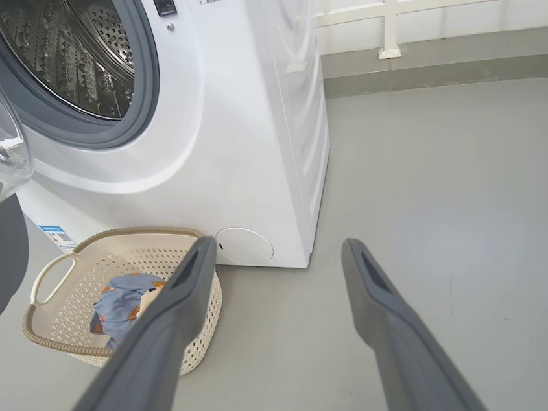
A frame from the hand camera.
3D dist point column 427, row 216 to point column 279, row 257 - 0.299 m
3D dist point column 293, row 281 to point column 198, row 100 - 0.352 m
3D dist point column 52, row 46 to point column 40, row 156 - 0.203 m
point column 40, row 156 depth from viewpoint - 0.526 m
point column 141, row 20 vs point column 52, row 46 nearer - point column 141, row 20
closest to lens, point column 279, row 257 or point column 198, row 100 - point column 198, row 100
